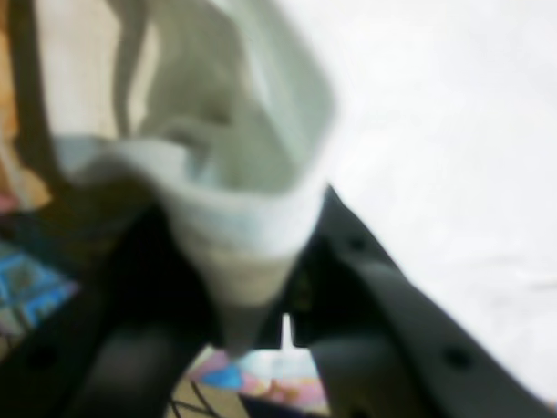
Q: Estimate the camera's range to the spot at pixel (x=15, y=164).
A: About 105mm
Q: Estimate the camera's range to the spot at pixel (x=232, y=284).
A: About 92mm
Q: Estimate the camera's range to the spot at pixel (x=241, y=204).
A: About 94mm
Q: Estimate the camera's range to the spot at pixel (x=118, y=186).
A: About 107mm
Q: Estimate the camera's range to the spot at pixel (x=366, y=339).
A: About 76mm
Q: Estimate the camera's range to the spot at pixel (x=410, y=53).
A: About 140mm
